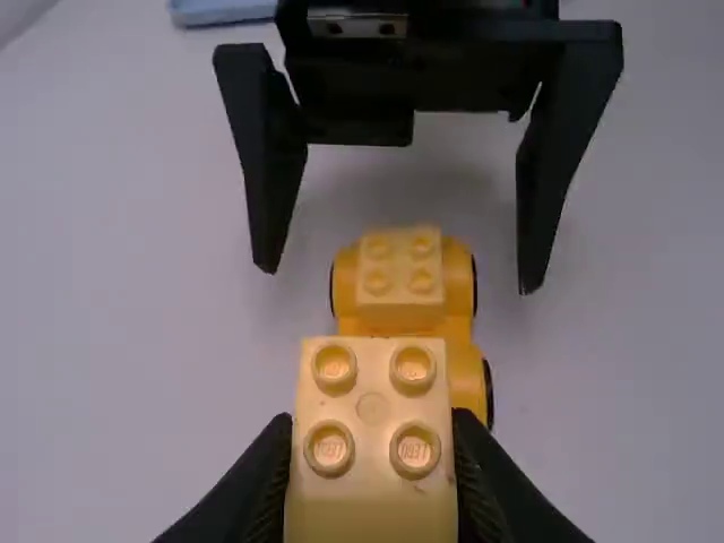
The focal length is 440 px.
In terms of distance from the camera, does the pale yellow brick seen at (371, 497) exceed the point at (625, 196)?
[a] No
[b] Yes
[a] No

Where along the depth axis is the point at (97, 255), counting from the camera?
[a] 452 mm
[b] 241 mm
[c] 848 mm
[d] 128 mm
[b] 241 mm

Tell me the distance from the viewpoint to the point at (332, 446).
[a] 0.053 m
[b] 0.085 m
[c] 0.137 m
[b] 0.085 m

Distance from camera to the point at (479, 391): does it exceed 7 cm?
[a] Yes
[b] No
[a] Yes

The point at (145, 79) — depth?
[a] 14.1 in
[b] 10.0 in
[a] 14.1 in

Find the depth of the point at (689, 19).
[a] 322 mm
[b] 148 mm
[a] 322 mm

